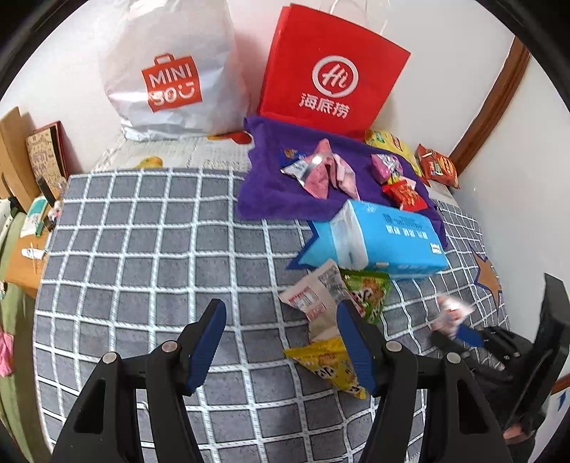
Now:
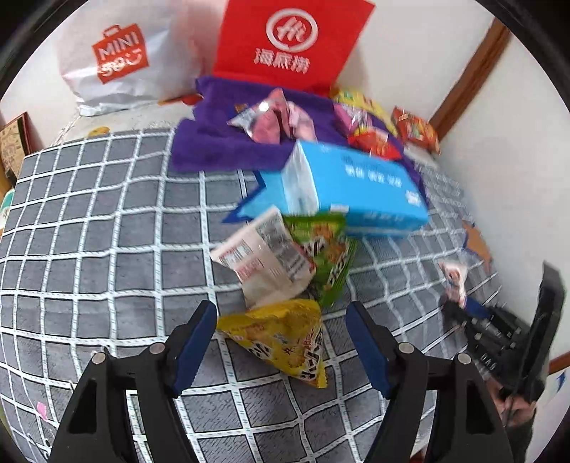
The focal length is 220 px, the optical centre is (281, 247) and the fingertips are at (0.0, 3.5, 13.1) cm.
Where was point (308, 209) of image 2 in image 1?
[358, 264]
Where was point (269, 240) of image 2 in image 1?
[330, 288]
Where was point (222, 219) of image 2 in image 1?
[286, 266]
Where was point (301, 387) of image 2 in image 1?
[348, 398]
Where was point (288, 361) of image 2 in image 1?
[345, 379]
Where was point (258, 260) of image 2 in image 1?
[322, 304]
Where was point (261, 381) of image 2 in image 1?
[320, 395]
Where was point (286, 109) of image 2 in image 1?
[334, 163]
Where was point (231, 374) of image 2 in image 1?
[298, 390]
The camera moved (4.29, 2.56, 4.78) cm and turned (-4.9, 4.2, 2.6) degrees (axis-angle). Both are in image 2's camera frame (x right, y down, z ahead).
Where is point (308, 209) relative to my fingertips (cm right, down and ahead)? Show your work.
Match in image 1: (358, 264)
Lens distortion: too large to triangulate
Depth ≈ 18.2 cm
Right of the camera = (x − centre x) × depth ÷ focal length = (308 − 281) × 18.2 ÷ 220 = 2.2 cm
Down from the camera = (y − centre y) × depth ÷ focal length = (209 − 247) × 18.2 ÷ 220 = -3.1 cm
From the fingertips = (right, down, depth) − fingertips = (2.2, -3.1, 18.2) − (0.0, 3.5, 13.1) = (2.2, -6.6, 5.1) cm
Would closing now pinch that exact spot? no
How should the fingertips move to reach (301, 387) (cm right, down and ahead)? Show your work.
Match in image 1: (348, 398)
Lens distortion: too large to triangulate
Depth ≈ 14.3 cm
Right of the camera ≈ 1.6 cm
Down from the camera ≈ 10.7 cm
From the fingertips = (right, down, depth) − fingertips = (1.6, 10.7, 14.3) − (0.0, 3.5, 13.1) = (1.6, 7.2, 1.2) cm
Would closing now pinch that exact spot? no
